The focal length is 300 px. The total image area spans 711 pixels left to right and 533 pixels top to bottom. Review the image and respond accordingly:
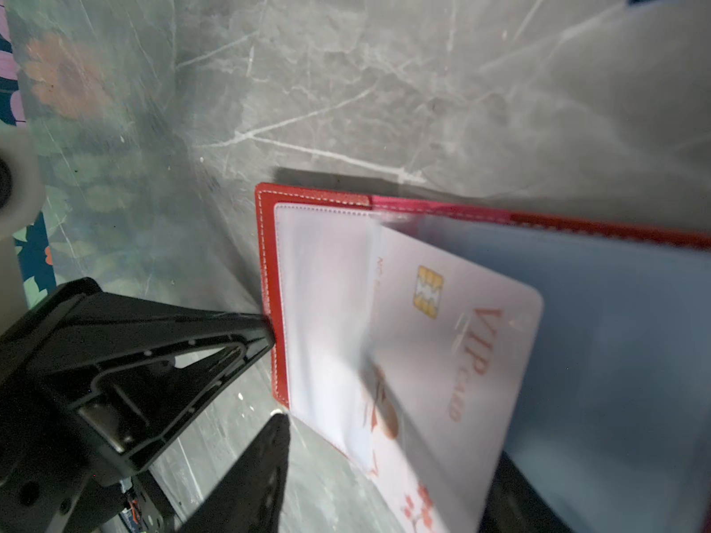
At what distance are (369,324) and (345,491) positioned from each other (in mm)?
90

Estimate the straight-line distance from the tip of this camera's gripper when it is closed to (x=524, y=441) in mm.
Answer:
47

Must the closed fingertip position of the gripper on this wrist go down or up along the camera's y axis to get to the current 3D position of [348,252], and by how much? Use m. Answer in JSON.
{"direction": "up", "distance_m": 0.054}

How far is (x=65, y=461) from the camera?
121 millimetres

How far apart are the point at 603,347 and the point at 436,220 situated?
4.9 cm

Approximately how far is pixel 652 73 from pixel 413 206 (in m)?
0.058

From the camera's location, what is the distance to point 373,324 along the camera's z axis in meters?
0.103

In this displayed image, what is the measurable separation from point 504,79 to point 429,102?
20 millimetres

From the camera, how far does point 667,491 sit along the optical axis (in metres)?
0.069

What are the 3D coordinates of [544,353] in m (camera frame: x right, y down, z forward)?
(0.049, 0.021, 0.078)

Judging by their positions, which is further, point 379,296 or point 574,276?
point 379,296

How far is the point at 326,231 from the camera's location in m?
0.110

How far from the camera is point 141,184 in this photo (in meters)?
0.204

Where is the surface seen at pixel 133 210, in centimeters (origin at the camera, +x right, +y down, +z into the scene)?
(-16.1, -3.8, 22.0)

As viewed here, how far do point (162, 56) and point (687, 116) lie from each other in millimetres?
214

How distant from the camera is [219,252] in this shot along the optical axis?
0.165 meters

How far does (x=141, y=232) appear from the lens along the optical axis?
218 mm

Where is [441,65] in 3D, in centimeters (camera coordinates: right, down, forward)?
(2.4, -5.3, 8.3)

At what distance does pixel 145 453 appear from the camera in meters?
0.142

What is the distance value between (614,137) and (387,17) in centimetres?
6.9

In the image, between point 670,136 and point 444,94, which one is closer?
point 670,136

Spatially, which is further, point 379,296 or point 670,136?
point 379,296

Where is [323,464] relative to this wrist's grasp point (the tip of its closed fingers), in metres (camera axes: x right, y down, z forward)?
(-0.018, 0.042, 0.054)

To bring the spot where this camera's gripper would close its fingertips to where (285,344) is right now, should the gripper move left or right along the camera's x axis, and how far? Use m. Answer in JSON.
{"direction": "left", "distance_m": 0.036}

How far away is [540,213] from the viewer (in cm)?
7.7

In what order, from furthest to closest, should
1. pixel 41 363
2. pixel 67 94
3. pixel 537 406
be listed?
pixel 67 94, pixel 41 363, pixel 537 406

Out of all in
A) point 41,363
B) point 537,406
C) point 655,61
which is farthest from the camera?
point 41,363
